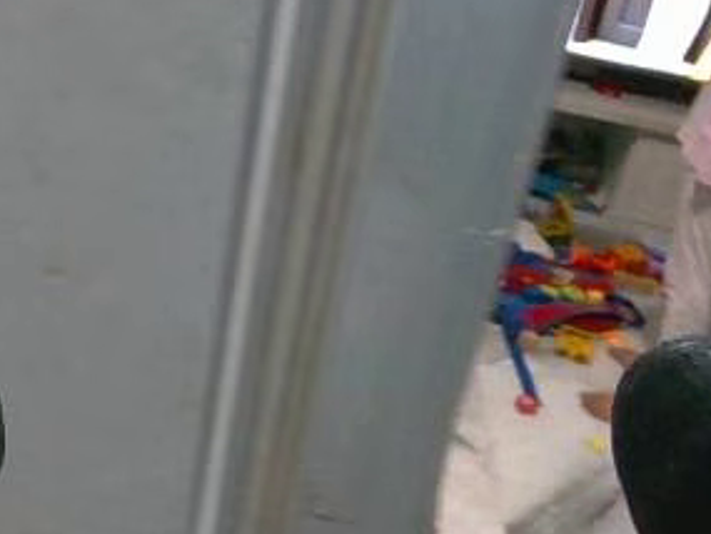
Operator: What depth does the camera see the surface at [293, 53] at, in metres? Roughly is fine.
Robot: About 0.16 metres.
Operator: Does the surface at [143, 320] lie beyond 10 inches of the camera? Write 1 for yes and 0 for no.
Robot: 0
